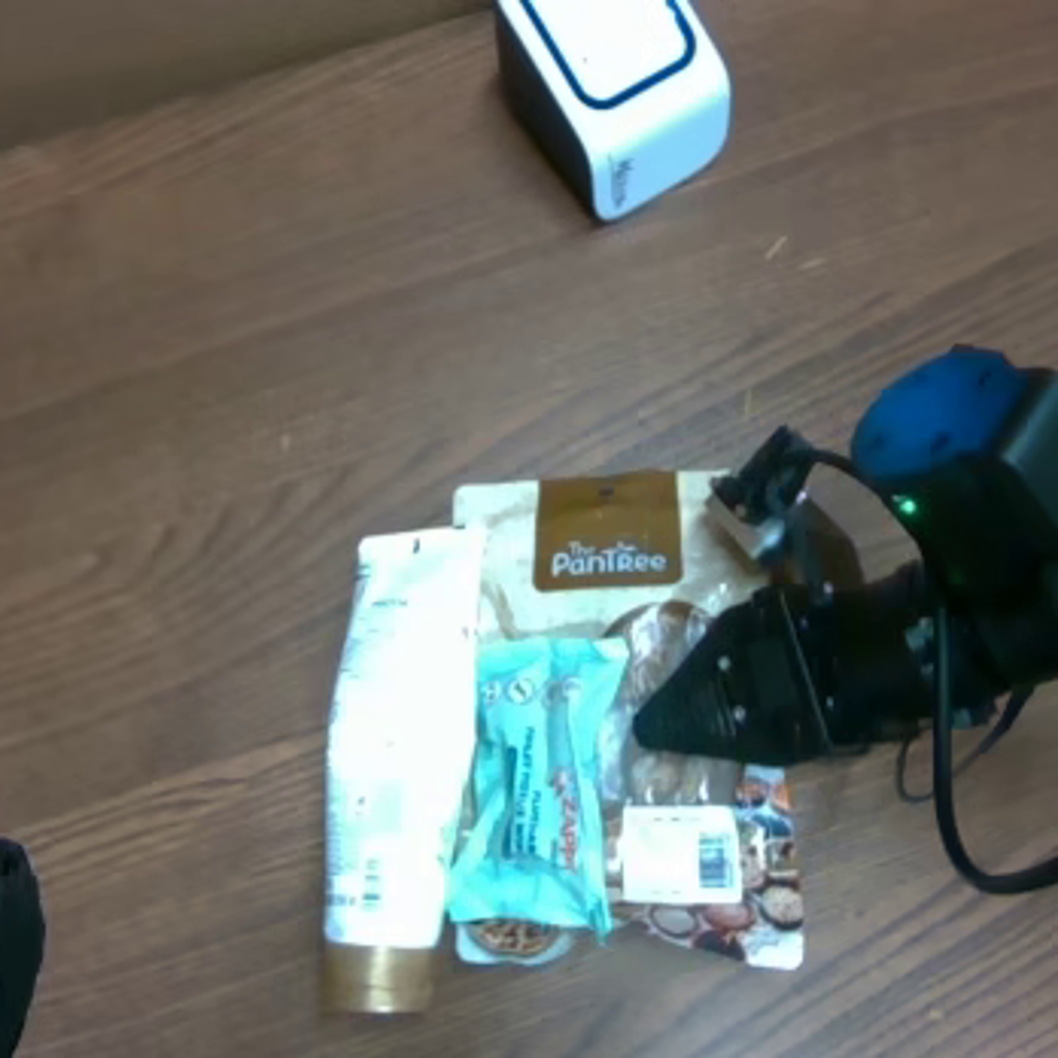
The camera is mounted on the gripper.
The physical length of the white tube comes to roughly 8.4 in.
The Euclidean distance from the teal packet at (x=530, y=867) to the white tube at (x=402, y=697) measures 3.7 in.
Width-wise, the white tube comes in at 2.4 in.
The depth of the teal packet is 16.4 in.
